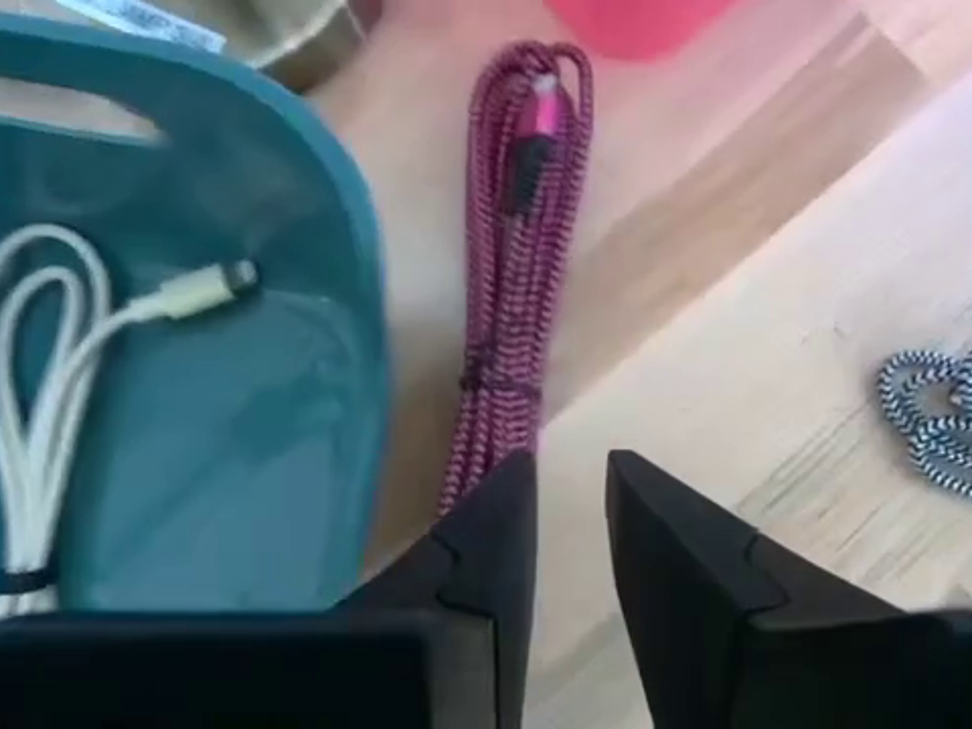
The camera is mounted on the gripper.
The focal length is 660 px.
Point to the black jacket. I don't see any black jacket in this image.
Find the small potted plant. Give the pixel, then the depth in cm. I don't see the small potted plant anywhere in the frame.
